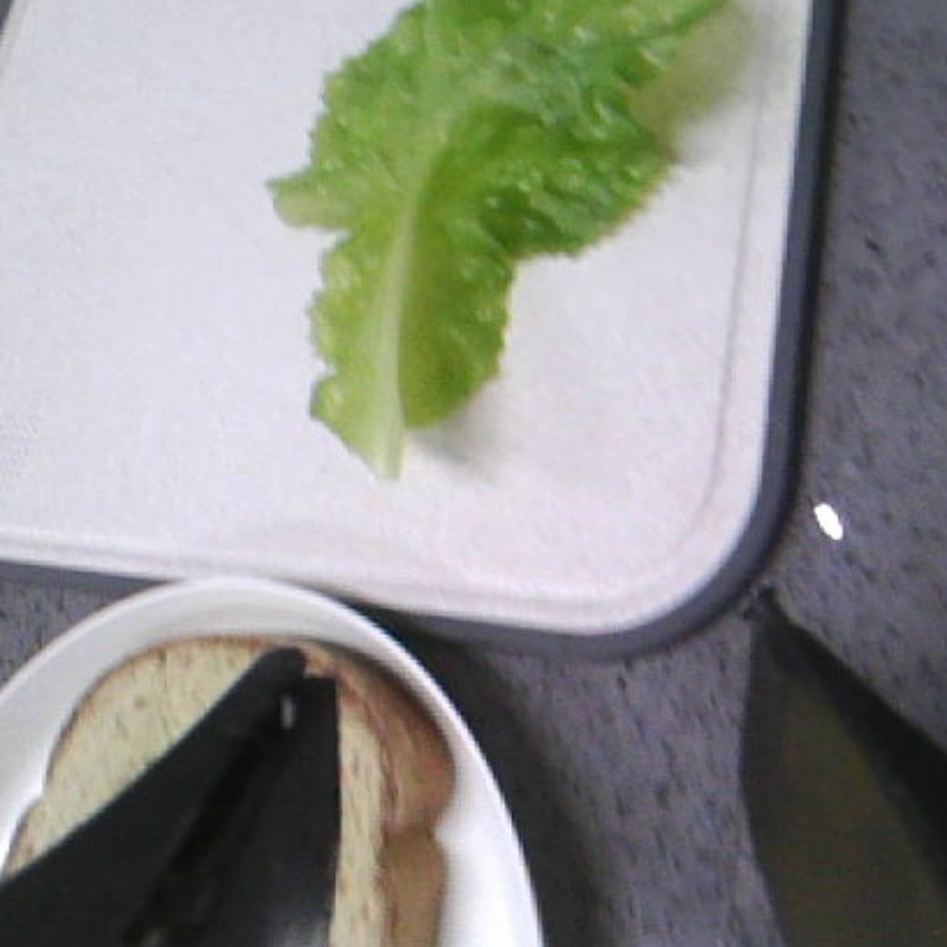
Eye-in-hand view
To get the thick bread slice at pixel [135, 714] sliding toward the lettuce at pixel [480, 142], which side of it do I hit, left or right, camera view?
left
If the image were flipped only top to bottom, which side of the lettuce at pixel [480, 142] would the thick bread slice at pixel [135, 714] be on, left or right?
left
